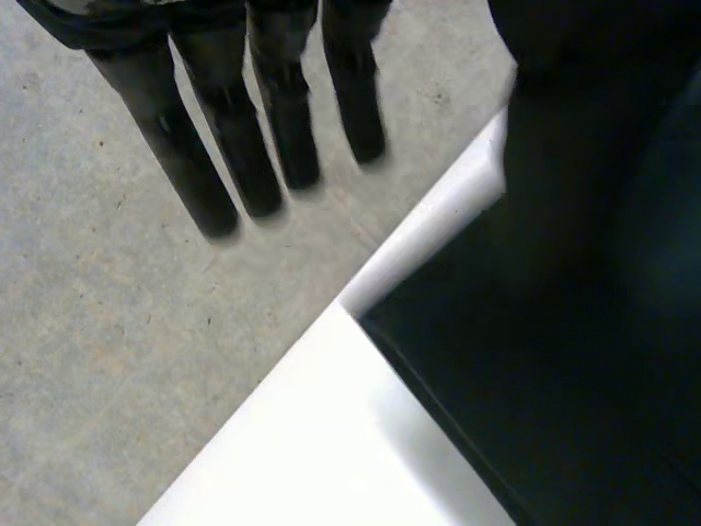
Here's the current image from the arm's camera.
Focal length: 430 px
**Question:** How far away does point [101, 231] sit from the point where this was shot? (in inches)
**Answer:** Close to 18.6 in.

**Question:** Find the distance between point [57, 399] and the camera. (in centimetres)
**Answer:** It's about 47.2 cm away.

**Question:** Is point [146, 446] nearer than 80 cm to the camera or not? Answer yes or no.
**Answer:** yes

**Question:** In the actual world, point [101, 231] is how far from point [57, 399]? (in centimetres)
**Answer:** The distance is about 19.2 cm.

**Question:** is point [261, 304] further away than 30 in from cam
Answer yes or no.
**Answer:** no

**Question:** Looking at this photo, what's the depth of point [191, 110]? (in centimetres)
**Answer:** Somewhere near 49.0 cm.

